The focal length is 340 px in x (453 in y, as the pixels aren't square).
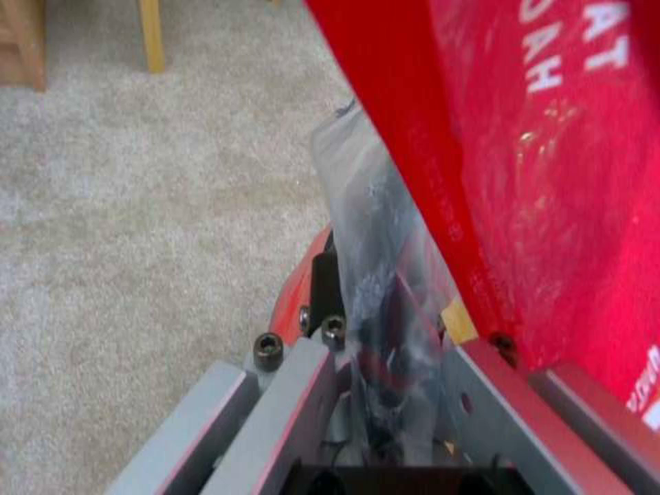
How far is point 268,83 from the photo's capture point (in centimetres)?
67.0

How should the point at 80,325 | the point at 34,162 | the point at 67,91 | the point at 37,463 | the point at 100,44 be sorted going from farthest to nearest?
the point at 100,44
the point at 67,91
the point at 34,162
the point at 80,325
the point at 37,463

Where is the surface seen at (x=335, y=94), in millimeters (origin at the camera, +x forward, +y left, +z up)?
(712, -13, 242)

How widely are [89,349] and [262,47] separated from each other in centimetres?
55.9

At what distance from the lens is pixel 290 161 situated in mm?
584

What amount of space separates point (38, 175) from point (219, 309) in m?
0.284

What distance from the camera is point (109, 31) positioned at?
2.040ft

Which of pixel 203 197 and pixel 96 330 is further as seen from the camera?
pixel 203 197

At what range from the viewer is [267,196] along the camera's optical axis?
534 millimetres

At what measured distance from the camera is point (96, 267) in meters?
0.410

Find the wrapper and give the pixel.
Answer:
(551, 172)

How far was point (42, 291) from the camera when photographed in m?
0.381

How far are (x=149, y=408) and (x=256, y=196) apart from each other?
0.873 feet

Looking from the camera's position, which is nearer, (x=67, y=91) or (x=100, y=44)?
(x=67, y=91)

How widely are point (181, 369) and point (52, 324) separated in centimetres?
14.3

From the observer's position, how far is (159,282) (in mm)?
421

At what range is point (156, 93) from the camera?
1.897ft

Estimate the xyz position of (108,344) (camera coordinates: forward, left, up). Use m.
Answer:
(0.373, 0.246, -0.082)
